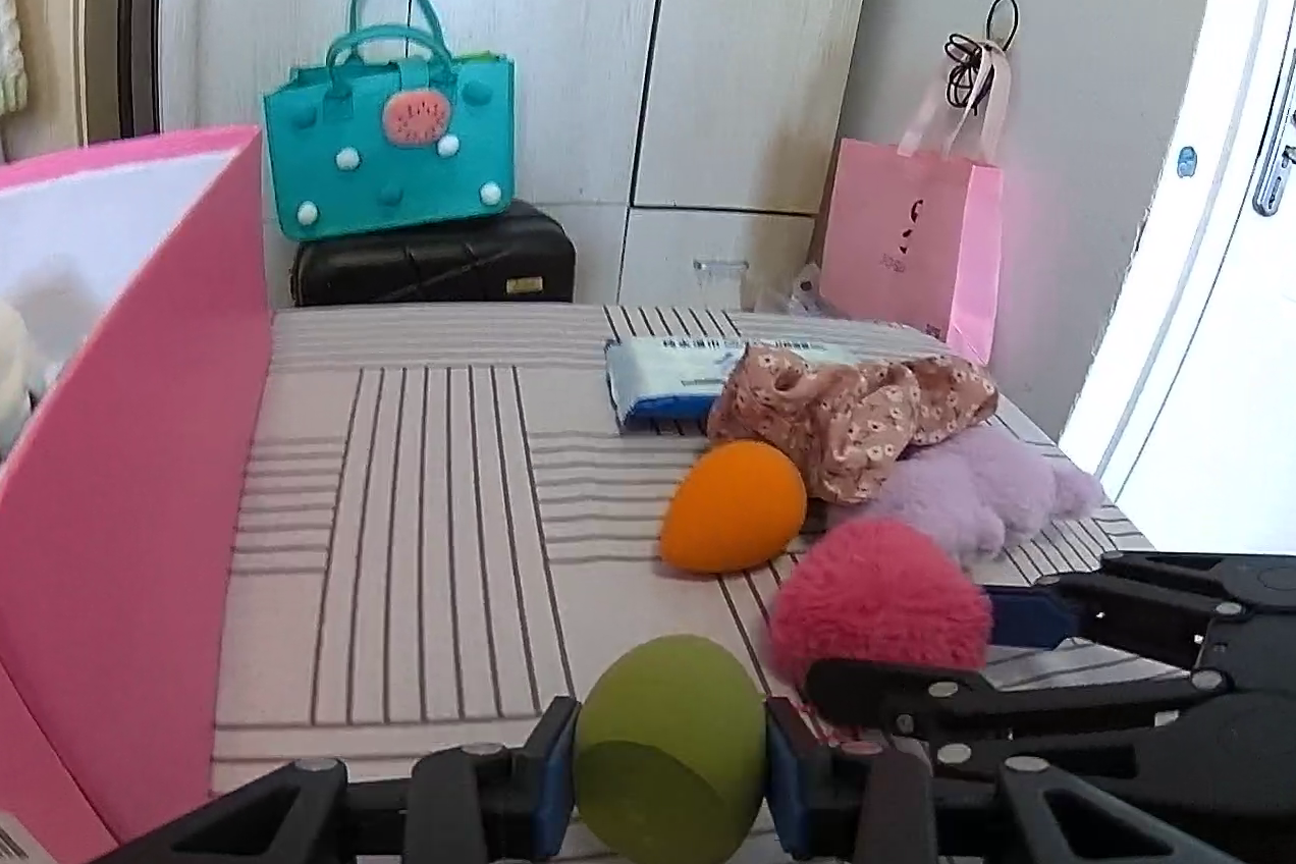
Is the pink paper bag at (912, 238) closer to the camera than the lilac plush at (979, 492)? Select closer if so, farther if not.
A) farther B) closer
A
Along the camera's depth axis, is the orange egg sponge farther or closer than the pink paper bag at (912, 238)?
A) closer B) farther
A
Where is the lilac plush vertically in the frame compared to the pink paper bag at (912, 238), up or down?
A) up B) down
B
To put the orange egg sponge where the lilac plush is, should it go right or left in the photo?
A) right B) left
A
